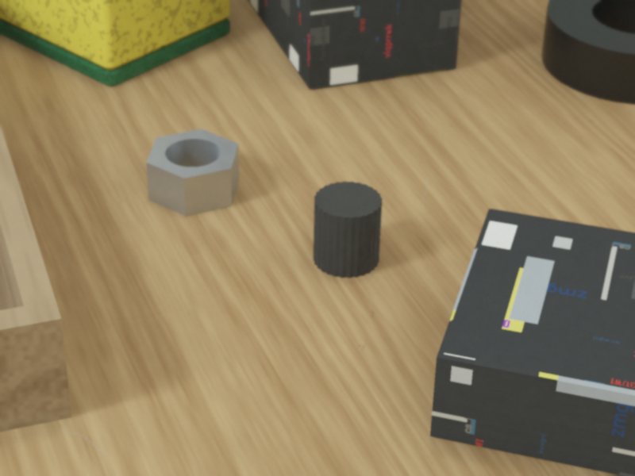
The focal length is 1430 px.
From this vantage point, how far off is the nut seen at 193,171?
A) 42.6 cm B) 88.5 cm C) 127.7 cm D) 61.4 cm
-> A) 42.6 cm
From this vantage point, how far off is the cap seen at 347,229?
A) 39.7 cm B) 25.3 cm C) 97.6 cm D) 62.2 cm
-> A) 39.7 cm
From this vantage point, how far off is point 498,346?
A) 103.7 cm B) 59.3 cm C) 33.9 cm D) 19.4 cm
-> C) 33.9 cm
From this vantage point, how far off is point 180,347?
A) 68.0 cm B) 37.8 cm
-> B) 37.8 cm
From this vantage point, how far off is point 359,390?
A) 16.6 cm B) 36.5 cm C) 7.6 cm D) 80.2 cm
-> B) 36.5 cm
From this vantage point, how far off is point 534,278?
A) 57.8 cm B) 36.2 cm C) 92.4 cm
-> B) 36.2 cm
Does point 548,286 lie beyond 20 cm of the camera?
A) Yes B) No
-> A) Yes
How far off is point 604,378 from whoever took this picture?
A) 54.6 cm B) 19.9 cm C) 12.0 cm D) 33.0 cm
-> D) 33.0 cm
